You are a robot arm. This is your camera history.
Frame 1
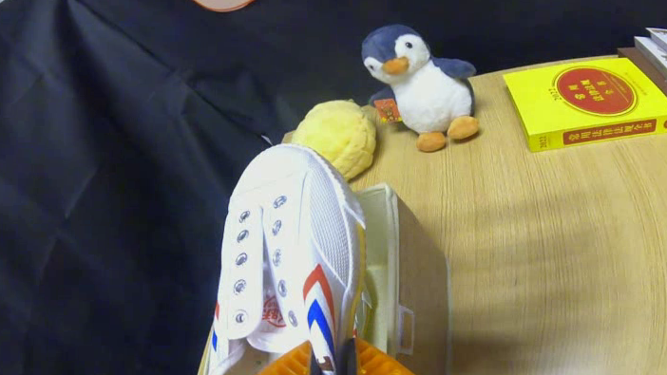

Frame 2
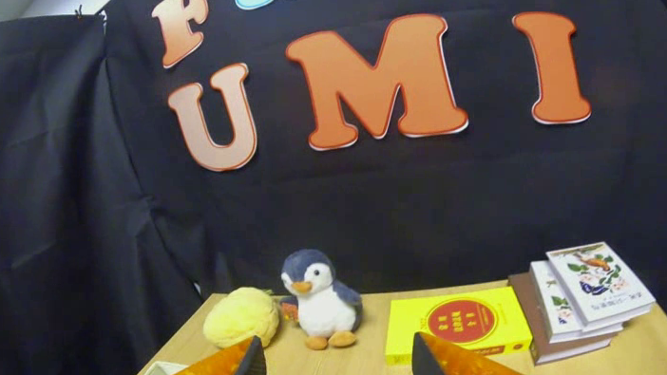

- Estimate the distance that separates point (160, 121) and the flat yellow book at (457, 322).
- Approximately 103.0cm.
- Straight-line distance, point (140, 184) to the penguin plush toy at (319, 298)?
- Best guess: 84.2cm.
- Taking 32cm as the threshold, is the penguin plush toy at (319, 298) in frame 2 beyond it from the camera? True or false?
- True.
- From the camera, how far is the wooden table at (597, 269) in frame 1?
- Roughly 22.8cm.
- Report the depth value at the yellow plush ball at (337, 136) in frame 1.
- Close to 47.6cm.
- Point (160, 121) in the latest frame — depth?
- Its depth is about 88.7cm.
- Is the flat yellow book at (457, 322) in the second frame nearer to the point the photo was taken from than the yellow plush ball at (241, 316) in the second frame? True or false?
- True.
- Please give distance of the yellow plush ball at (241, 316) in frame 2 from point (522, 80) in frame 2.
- It comes to 78.5cm.
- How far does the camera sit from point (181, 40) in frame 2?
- About 77.4cm from the camera.
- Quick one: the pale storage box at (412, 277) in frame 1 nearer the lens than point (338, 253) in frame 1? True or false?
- False.
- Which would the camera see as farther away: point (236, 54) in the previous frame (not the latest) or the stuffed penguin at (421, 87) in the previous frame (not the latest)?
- Point (236, 54) in the previous frame (not the latest) lies farther out.
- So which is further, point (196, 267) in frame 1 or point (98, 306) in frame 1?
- point (196, 267) in frame 1
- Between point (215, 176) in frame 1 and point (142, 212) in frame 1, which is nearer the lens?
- Point (142, 212) in frame 1 is the nearer one.
